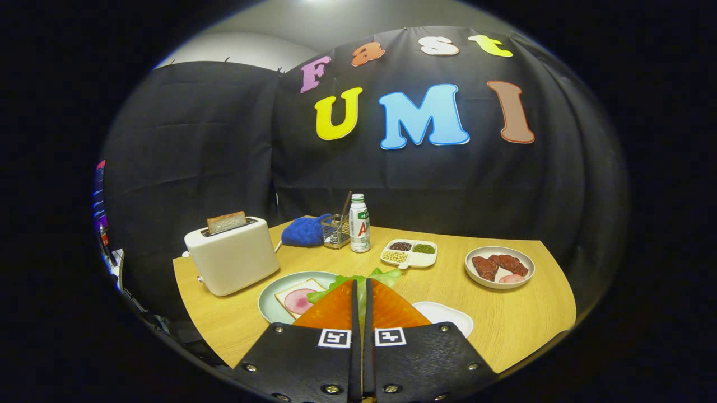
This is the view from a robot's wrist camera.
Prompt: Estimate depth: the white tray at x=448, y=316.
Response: Estimated at 9.8 inches.

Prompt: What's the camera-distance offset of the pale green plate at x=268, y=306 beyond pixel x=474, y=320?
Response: 2.0 inches more distance.

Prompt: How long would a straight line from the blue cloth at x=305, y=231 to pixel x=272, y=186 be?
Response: 31.7 inches or so.

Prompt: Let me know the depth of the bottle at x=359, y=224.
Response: 21.9 inches or so.

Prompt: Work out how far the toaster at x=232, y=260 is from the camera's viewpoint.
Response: 12.4 inches, roughly.

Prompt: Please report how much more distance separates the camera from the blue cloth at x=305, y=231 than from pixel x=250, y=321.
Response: 15.5 inches, approximately.

